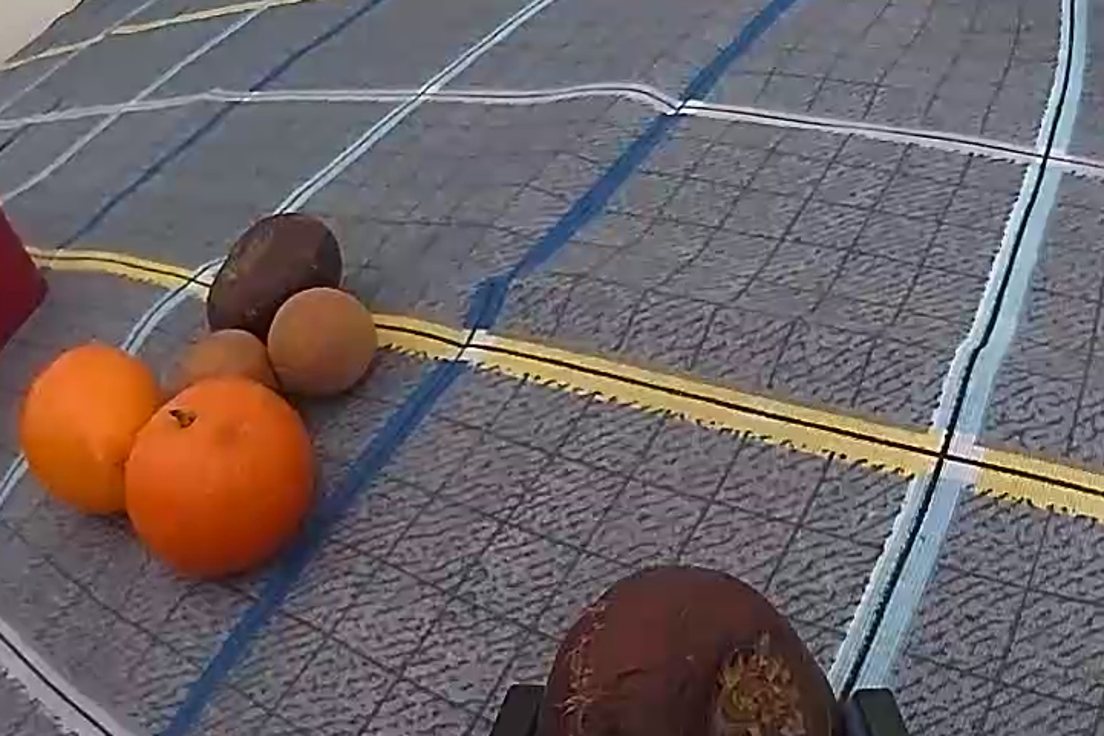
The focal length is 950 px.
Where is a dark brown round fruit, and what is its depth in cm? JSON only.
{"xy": [686, 732], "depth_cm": 9.8}
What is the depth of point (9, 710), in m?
0.151
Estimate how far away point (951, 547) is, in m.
0.147
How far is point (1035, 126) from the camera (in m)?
0.227
